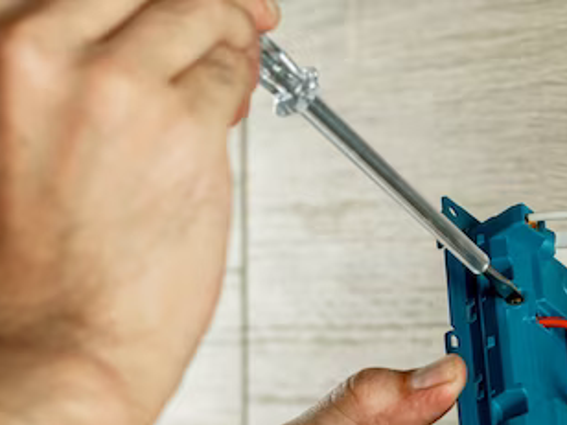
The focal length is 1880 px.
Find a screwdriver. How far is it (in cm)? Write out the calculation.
Location: (367, 159)
Opposite edges: (260, 45), (520, 302)
Size in the image = √((520 − 260)² + (302 − 45)²) = 366 px
Physical size ≈ 8.3 cm
Depth = focal length × physical size ÷ size in the image = 1880 × 8.3 ÷ 366 = 42.6 cm
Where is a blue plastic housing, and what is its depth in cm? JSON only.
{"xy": [540, 407], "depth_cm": 51.3}
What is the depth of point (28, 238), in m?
0.361
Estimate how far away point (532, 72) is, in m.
0.644
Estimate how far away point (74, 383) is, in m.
0.368
